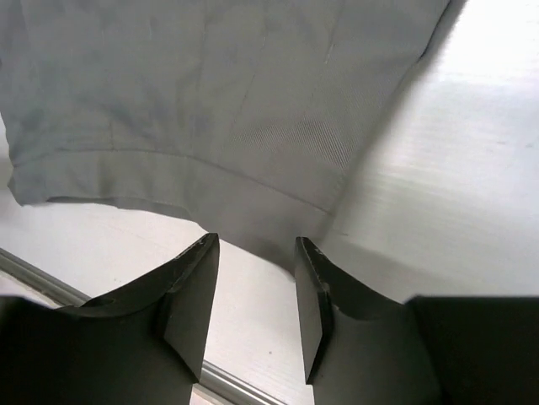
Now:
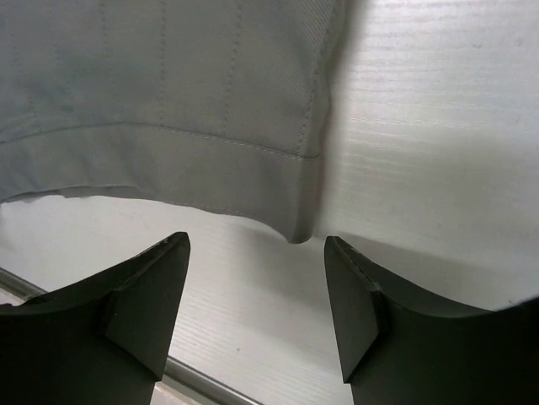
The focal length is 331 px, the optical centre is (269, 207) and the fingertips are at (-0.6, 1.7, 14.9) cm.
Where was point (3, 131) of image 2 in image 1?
[73, 141]
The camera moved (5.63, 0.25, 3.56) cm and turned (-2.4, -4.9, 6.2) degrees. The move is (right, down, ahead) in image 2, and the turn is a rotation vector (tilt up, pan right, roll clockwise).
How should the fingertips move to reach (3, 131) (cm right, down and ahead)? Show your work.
Match in image 1: (73, 141)
Lens distortion: small
Without the rotation = (73, 141) rotated by (2.4, 4.9, -6.2) degrees = (102, 149)
Parallax in x = 102 − 3 = 99 px
Pixels from centre = 102 − 269 = -167 px
Depth = (focal length × move right − pixels from centre × move ahead) / parallax = (331 × 5.63 − (-167) × 3.56) / 99 = (1863.53 − (-594.52)) / 99 = 2458.05 / 99 = 24.8 cm
Right of the camera ≈ -20.2 cm
Down from the camera ≈ -5.8 cm
From the fingertips = (right, down, depth) − fingertips = (-20.2, -5.8, 24.8) − (-0.6, 1.7, 14.9) = (-19.6, -7.5, 9.9) cm
Would closing now pinch that exact spot? no
